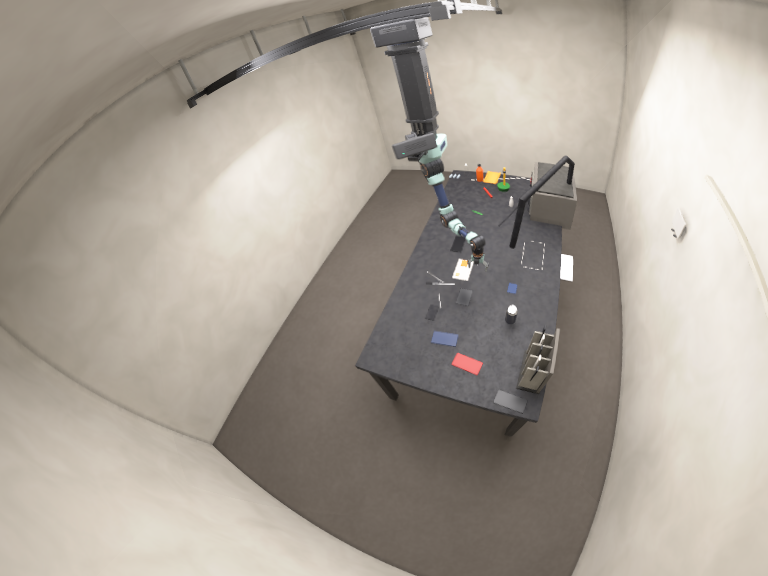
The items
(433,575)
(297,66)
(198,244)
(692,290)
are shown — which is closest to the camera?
(692,290)

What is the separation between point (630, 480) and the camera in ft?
3.583

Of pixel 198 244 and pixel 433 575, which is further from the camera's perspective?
pixel 198 244

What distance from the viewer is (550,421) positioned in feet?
6.175

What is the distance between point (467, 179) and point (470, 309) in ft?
5.017

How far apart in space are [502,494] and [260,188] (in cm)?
335.8

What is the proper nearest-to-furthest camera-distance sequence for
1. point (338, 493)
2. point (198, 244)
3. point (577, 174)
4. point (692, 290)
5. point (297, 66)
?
1. point (692, 290)
2. point (338, 493)
3. point (198, 244)
4. point (297, 66)
5. point (577, 174)

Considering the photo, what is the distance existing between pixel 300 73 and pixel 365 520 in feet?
14.060

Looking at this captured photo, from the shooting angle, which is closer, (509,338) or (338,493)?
(509,338)

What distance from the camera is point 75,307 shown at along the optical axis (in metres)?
1.173

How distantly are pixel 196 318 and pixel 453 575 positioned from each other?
2937mm

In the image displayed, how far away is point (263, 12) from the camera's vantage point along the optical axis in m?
1.226

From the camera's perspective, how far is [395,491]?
6.134ft

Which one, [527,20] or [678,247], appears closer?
[678,247]

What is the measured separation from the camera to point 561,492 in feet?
4.948

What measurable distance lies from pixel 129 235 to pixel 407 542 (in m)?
3.036

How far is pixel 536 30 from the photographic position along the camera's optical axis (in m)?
2.027

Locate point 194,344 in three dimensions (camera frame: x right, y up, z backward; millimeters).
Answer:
(-1687, -503, -2178)

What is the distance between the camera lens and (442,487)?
1810 millimetres

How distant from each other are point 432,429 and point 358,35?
4.699 metres

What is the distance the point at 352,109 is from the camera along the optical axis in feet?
11.243

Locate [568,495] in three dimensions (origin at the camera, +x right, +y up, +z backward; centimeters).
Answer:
(138.2, -155.4, -147.3)

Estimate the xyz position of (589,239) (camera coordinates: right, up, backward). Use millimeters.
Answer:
(2441, 576, -2826)
